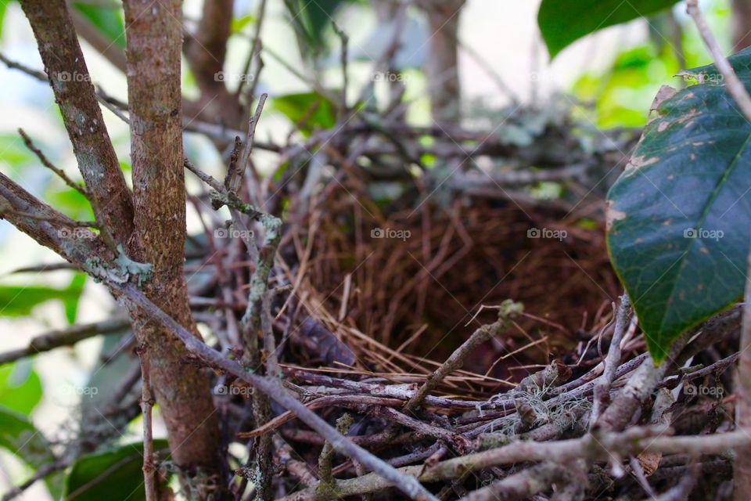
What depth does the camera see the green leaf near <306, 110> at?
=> 31.0 centimeters
